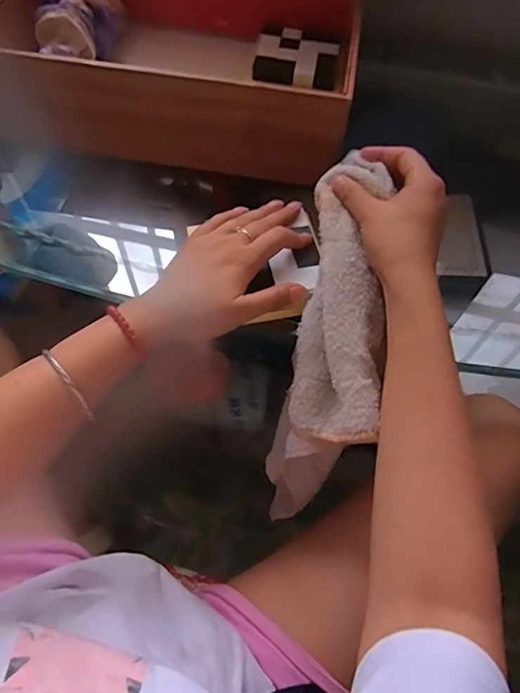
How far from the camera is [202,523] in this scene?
92.6cm

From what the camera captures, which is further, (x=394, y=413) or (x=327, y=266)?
(x=327, y=266)

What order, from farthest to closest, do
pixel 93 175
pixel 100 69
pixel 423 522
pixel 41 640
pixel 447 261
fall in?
1. pixel 93 175
2. pixel 447 261
3. pixel 100 69
4. pixel 41 640
5. pixel 423 522

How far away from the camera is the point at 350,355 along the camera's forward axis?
1.211 ft

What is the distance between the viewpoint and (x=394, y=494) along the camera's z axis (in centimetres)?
32.3

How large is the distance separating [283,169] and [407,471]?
329 millimetres

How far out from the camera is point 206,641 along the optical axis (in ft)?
1.282

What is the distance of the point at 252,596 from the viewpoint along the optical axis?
18.65 inches

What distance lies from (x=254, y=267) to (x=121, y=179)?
311 millimetres

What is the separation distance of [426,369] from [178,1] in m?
0.637

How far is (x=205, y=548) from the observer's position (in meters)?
0.935

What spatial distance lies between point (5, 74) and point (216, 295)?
0.302 metres

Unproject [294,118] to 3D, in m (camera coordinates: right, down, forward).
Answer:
(0.032, -0.211, 0.451)

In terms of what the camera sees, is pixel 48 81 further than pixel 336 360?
Yes

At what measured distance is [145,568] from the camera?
438mm

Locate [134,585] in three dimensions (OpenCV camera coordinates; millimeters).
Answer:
(-107, 204, 415)

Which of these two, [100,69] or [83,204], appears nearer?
[100,69]

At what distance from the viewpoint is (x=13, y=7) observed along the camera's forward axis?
0.559 meters

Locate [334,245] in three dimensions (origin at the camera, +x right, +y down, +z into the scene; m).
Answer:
(0.059, -0.080, 0.387)

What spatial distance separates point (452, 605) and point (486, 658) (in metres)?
0.027

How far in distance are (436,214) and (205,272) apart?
179 millimetres

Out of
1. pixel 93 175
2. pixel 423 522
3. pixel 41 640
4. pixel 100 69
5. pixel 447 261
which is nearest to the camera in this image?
pixel 423 522

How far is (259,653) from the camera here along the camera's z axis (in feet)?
1.370
